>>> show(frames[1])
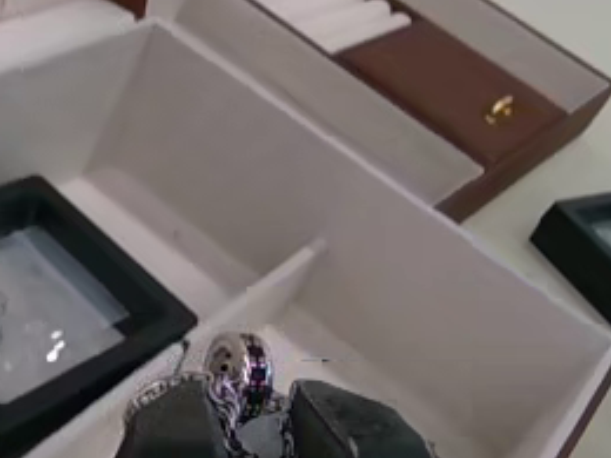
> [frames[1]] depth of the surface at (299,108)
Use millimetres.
381
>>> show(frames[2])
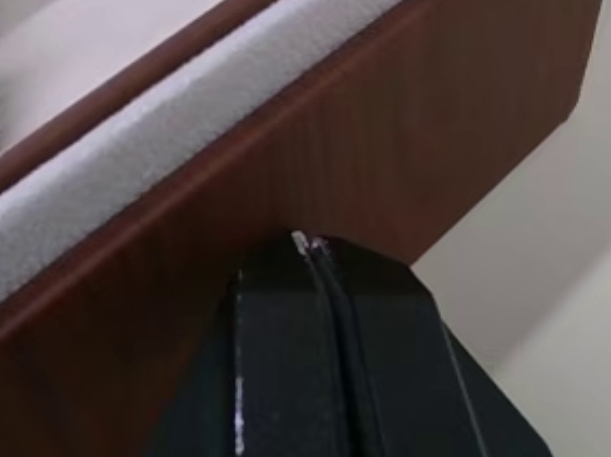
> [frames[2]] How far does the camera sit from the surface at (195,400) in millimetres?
75
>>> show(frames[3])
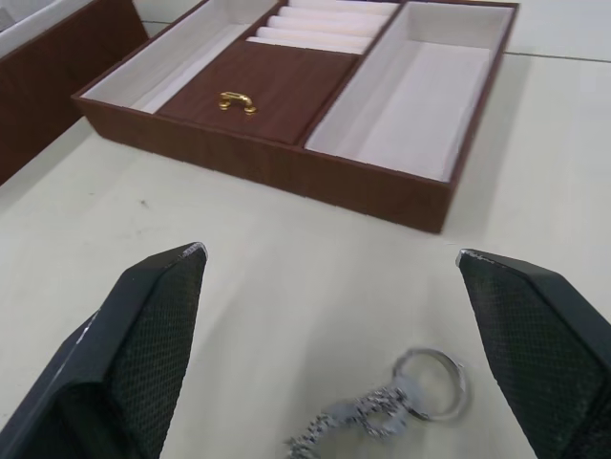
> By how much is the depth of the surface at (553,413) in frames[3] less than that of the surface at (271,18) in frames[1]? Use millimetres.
320
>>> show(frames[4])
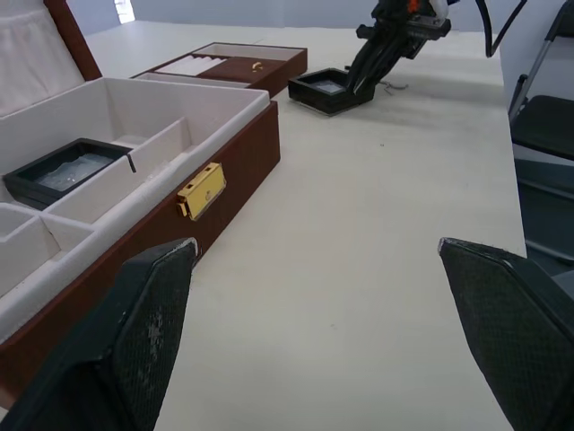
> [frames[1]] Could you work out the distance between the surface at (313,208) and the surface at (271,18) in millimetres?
140
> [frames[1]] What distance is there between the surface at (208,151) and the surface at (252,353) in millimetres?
122
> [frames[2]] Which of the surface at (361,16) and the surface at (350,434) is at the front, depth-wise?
surface at (350,434)
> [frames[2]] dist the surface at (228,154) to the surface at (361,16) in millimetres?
22
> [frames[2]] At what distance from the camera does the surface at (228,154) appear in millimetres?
83
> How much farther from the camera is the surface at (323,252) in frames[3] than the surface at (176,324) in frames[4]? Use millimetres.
69
